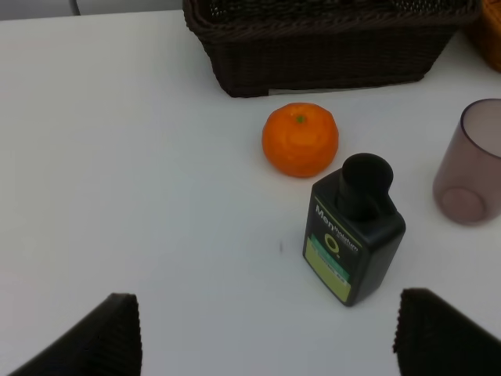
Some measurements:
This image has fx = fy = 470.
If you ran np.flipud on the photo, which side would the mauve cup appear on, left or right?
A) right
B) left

A

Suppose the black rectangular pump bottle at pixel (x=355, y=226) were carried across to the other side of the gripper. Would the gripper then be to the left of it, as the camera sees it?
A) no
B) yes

A

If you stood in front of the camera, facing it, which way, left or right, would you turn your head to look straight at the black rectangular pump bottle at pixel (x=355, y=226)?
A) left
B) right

A

